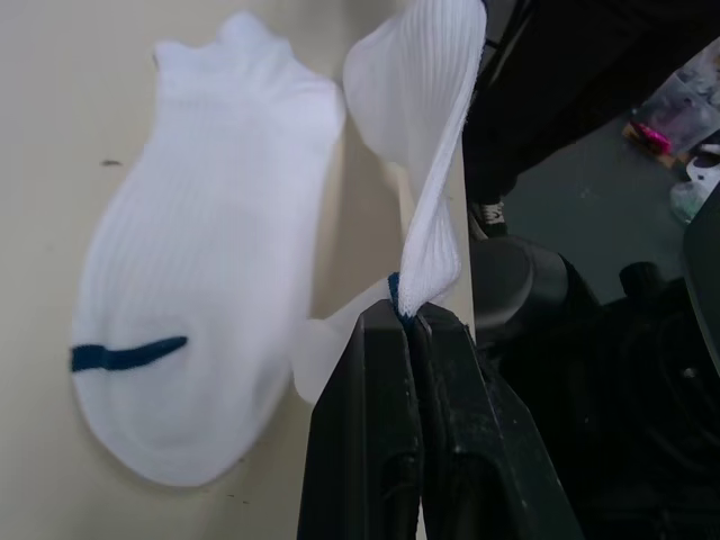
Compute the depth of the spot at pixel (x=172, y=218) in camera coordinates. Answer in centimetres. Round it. 17
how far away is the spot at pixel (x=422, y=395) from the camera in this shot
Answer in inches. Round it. 3
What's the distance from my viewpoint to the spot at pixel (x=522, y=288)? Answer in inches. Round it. 14
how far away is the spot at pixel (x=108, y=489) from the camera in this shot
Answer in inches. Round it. 5
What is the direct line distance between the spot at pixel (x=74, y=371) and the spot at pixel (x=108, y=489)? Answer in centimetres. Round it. 4
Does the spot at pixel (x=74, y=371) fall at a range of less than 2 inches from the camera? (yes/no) no
